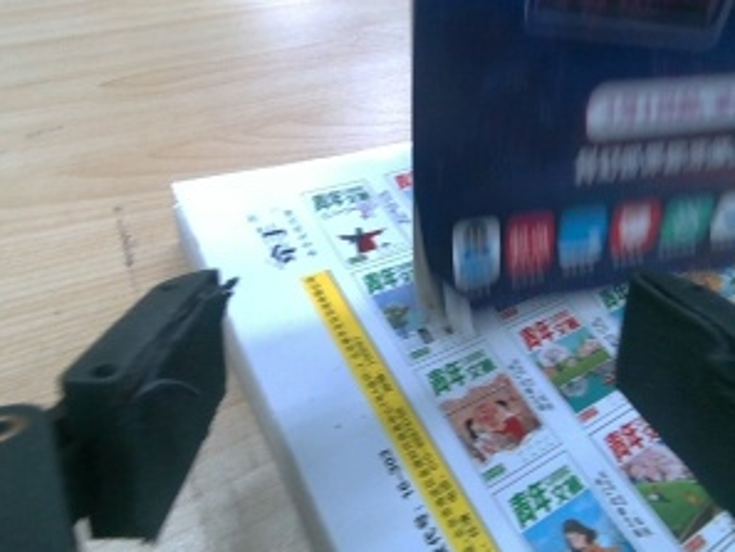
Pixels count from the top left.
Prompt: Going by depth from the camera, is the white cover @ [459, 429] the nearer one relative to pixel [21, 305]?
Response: yes

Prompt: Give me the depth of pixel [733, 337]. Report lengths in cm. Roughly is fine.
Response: about 7 centimeters

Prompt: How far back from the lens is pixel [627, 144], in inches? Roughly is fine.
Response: about 5 inches

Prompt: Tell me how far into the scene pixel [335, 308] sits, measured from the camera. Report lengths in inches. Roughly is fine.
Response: about 6 inches

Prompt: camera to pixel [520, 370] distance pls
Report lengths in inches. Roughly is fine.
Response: about 6 inches

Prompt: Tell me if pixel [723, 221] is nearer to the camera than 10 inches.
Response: yes

